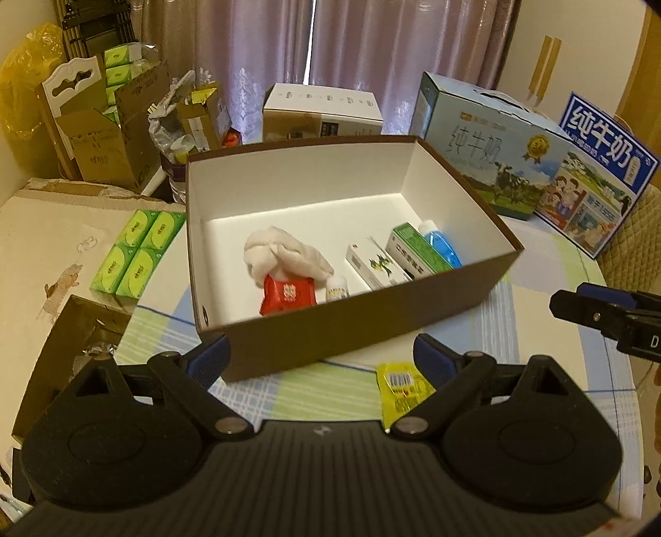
**Question:** depth from camera for the spot at [459, 207]
Measure in inches. Digits only.
**Answer:** 15.2

**Question:** Report the depth value at the spot at [470, 348]. Measure in inches. Digits only.
**Answer:** 13.4

**Question:** Tell me: the spot at [321, 388] or the spot at [188, 64], which is nearer the camera?
**Answer:** spot at [321, 388]

**Question:** Camera-to-spot at [456, 257] range? Measure in inches. Digits only.
**Answer:** 16.1

**Question:** The spot at [465, 325]: less than 10 inches from camera?
**Answer:** No.

**Question:** What distance is the spot at [436, 102] from the camera at? Measure in inches. Digits only.
**Answer:** 15.2

